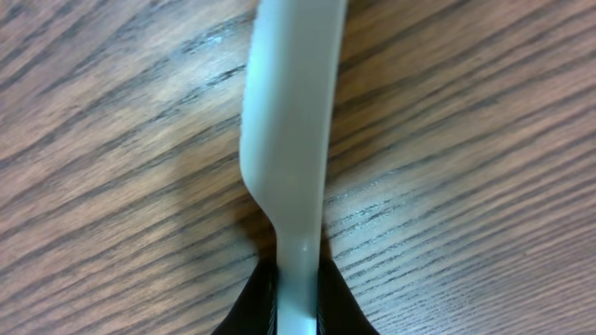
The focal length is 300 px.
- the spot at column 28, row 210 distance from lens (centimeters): 8
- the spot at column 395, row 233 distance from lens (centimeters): 9
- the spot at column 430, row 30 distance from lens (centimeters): 7
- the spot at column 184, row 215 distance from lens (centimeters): 9
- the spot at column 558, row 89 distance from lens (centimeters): 7
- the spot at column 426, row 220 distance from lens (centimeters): 9
